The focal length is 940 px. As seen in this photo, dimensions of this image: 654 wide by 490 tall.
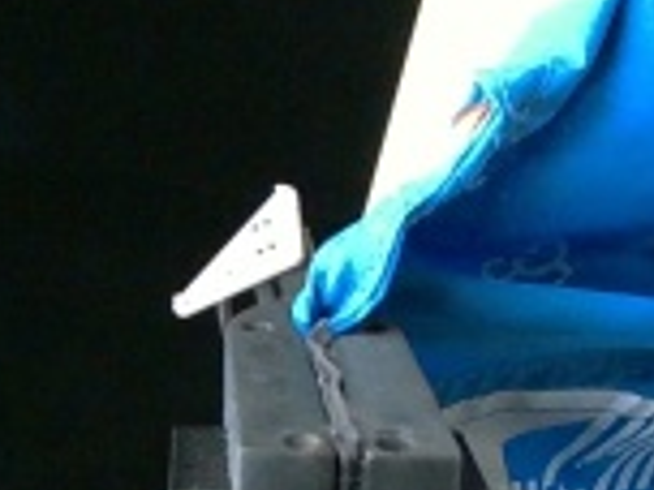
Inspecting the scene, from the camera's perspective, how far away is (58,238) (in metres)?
1.25

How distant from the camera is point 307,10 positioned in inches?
51.32

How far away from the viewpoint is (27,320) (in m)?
1.26

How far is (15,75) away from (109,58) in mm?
124

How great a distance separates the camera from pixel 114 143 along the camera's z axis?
49.04 inches

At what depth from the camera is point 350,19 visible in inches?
52.38

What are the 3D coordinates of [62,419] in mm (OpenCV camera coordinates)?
(-387, 255, 1320)

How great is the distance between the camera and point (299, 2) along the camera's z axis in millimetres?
1294

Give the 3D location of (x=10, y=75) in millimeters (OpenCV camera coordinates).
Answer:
(-402, -215, 1167)

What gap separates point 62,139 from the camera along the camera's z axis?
1215 millimetres

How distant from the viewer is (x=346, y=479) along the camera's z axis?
85 millimetres

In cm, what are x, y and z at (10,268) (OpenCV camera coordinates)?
(-42.9, 3.2, 123.2)

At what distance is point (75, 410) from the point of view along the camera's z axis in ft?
4.34
